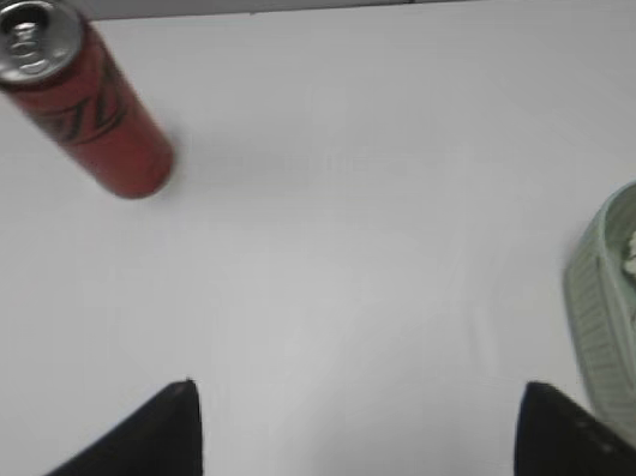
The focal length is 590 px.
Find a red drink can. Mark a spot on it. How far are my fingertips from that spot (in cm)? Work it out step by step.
Where the fingertips would meet: pixel (356, 423), depth ~ 12.0 cm
Red drink can: pixel (35, 48), depth ~ 25.8 cm
Ahead = object depth - fingertip depth = 25.8 - 12.0 = 13.8 cm
Right of the fingertips ~ -13.7 cm
Down from the fingertips ~ -12.7 cm
Straight-line distance = sqrt(ahead**2 + right**2 + down**2) = sqrt(13.8**2 + (-13.7)**2 + (-12.7)**2) = 23.2 cm
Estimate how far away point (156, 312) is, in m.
0.37
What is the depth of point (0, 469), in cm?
34.3
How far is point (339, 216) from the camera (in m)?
0.39
